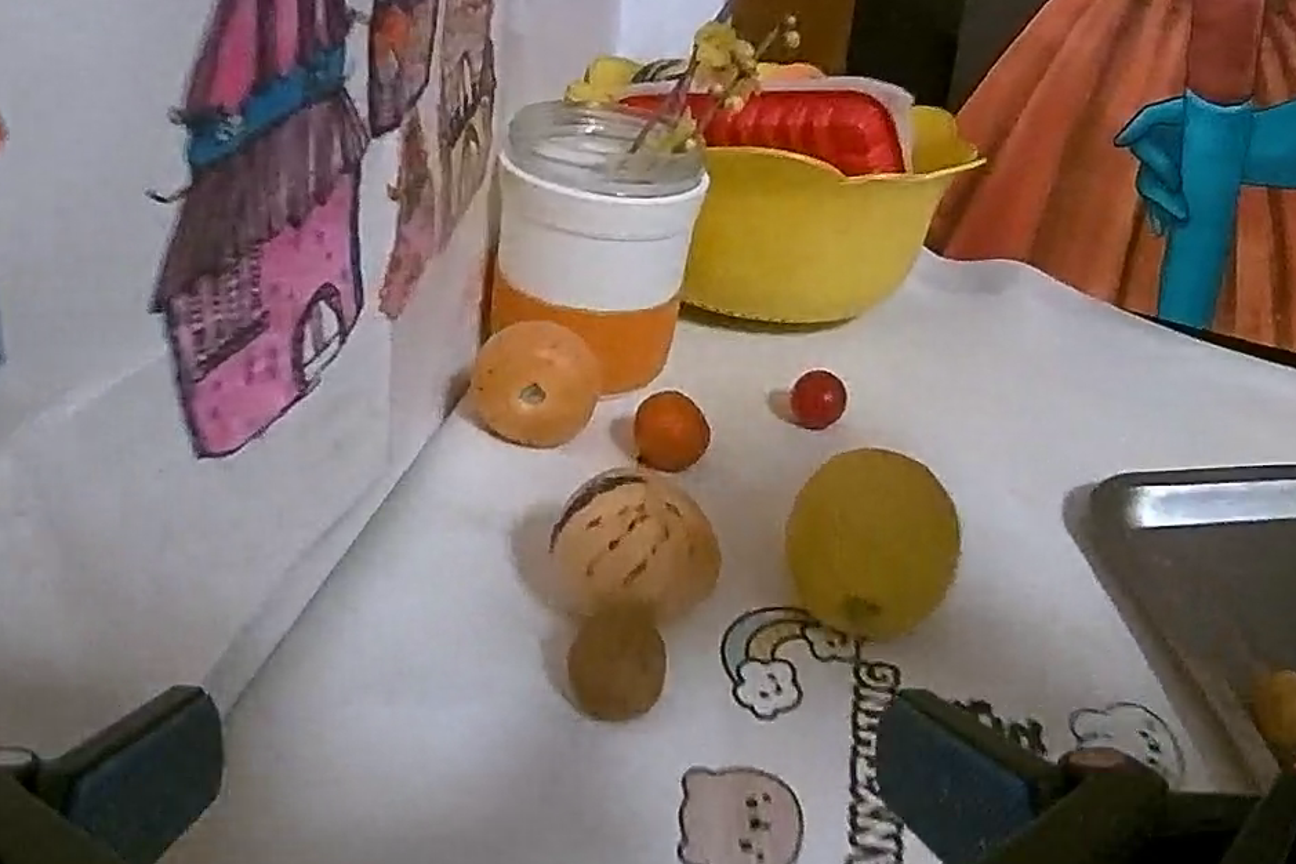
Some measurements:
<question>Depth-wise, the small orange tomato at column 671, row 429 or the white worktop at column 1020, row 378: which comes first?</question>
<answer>small orange tomato</answer>
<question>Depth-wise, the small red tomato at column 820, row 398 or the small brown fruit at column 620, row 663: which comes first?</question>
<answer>small brown fruit</answer>
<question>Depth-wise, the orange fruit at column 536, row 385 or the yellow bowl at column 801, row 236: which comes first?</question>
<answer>orange fruit</answer>
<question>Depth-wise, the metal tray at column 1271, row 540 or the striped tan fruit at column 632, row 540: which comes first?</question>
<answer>striped tan fruit</answer>
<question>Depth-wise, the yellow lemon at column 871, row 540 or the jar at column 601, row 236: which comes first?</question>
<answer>yellow lemon</answer>
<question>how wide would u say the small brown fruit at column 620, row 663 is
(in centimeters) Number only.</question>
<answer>2.7</answer>
